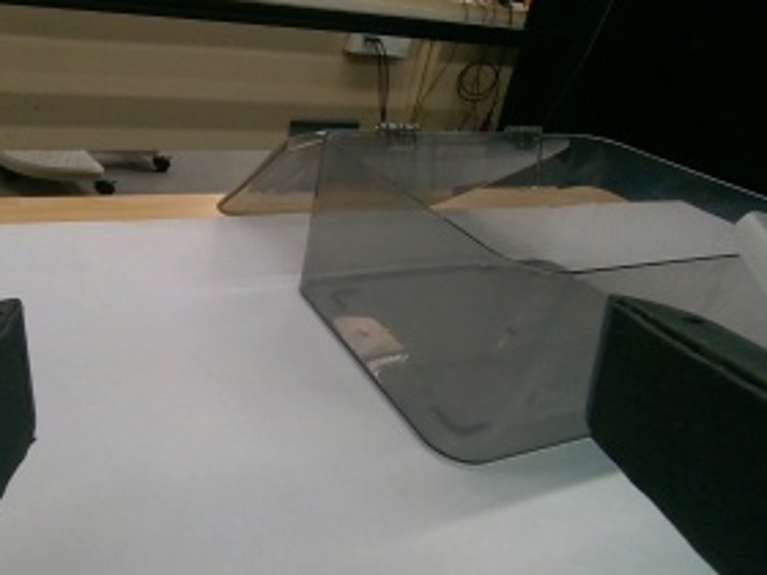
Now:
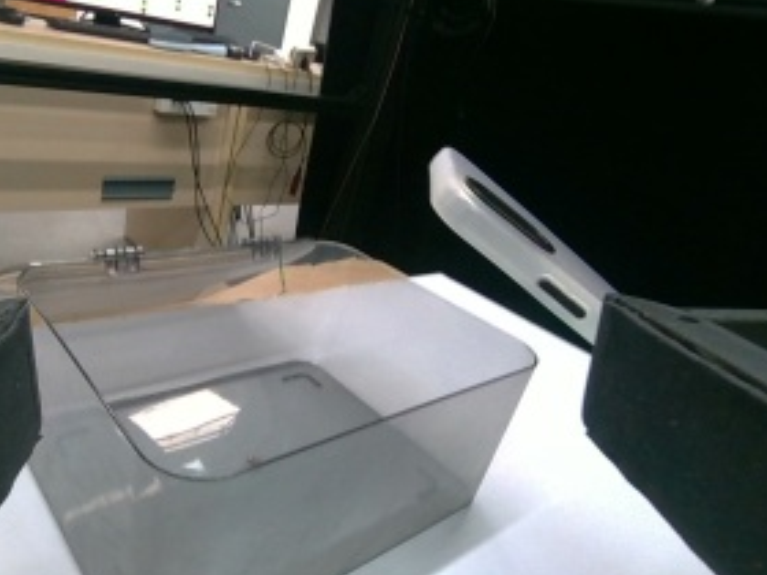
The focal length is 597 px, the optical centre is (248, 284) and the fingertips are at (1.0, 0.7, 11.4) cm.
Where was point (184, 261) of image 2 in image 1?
[456, 141]
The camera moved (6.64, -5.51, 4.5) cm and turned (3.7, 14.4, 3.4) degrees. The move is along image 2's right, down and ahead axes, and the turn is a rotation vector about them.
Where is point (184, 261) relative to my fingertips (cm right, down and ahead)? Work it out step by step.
Match in image 1: (456, 141)
Lens distortion: small
Corrected for the turn = (456, 141) rotated by (-3.7, -14.4, -3.4) degrees = (290, 181)
Shift in x = 290 - 184 = 106 px
Pixels from centre = 290 - 248 = 42 px
Depth = (focal length * move right - pixels from centre * move ahead) / shift = (597 * 6.64 - 42 * 4.5) / 106 = (3964.08 - 189) / 106 = 3775.08 / 106 = 35.6 cm
Right of the camera = (x - centre x) * depth / focal length = (184 - 248) * 35.6 / 597 = -3.8 cm
Down from the camera = (y - centre y) * depth / focal length = (261 - 284) * 35.6 / 597 = -1.4 cm
Offset = (right, down, depth) - fingertips = (-3.8, -1.4, 35.6) - (1.0, 0.7, 11.4) = (-4.8, -2.1, 24.2) cm
Between the fingers? no
